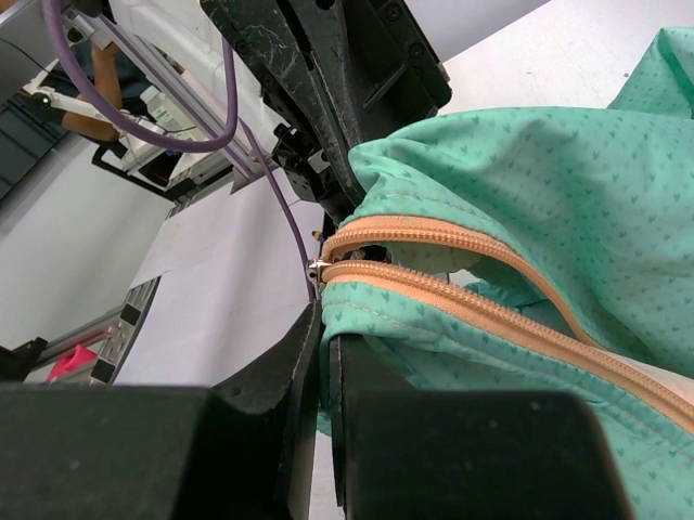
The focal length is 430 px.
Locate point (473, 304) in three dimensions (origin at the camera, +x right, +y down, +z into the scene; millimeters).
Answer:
(33, 10, 110)

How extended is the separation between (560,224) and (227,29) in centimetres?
15.3

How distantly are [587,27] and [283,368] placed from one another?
0.593 m

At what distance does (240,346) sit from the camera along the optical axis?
20.34 inches

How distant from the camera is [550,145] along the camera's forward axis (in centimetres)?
13.7

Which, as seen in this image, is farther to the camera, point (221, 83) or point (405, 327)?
point (221, 83)

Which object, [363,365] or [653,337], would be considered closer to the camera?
[363,365]

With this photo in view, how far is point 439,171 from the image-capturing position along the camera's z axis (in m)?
0.134

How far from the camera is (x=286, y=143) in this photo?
0.399 metres

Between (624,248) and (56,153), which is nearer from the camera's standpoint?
(624,248)

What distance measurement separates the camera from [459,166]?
5.23 inches

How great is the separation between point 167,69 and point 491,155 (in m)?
0.704

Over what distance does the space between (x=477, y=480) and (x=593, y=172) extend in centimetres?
14.1

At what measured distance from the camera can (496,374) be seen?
0.118 meters

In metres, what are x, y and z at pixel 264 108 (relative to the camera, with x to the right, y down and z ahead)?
(-0.078, -0.147, 0.396)

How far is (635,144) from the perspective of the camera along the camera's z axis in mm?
142

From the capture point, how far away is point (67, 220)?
2416mm

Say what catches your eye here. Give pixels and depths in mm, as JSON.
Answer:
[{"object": "teal hem", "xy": [434, 330], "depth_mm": 108}]
